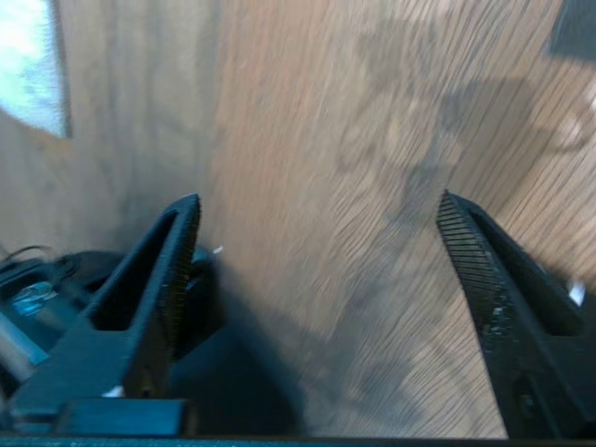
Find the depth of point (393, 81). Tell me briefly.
Estimated at 0.335 metres.
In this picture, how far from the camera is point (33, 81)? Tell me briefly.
0.567 metres or so.
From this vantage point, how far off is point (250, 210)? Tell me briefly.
I'd say 0.479 metres.
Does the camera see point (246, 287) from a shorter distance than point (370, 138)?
no
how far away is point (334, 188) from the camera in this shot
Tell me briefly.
Its depth is about 0.407 metres.
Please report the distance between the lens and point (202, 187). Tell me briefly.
The depth is 0.506 metres.
